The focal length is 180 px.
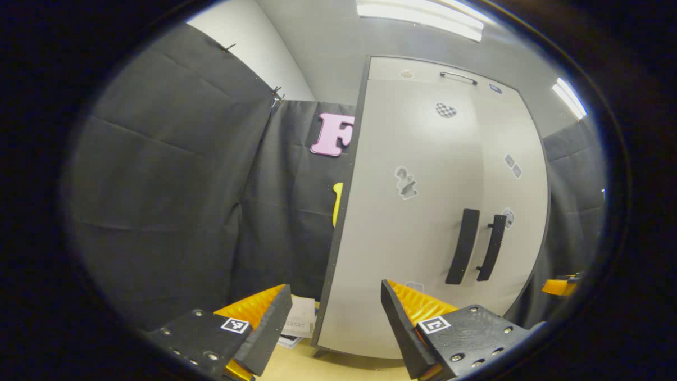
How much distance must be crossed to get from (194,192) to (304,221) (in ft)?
2.00

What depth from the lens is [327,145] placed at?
1.06 meters

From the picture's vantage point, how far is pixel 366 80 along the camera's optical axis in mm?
404

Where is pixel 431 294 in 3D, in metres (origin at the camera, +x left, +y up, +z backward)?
(-0.187, -0.232, -0.264)

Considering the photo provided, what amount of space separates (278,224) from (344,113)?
0.92m

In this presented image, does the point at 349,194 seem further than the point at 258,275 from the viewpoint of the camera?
No

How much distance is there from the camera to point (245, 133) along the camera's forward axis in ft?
3.08

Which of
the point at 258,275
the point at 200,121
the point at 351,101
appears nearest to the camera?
the point at 200,121

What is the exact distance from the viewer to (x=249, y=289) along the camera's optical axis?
0.84 metres

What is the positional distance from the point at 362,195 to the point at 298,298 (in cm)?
69.2

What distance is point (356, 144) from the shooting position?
1.234 ft

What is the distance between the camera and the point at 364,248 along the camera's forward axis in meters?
0.33

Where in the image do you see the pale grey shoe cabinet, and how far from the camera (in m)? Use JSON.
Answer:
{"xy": [422, 226], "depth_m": 0.303}

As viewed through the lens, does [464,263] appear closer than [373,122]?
Yes

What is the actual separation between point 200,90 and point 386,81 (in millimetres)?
835

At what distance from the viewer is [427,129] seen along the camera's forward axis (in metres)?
0.33

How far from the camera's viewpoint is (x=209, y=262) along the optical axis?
69.8cm

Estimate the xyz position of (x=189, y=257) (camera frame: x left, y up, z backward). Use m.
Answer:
(0.721, -0.363, -0.584)
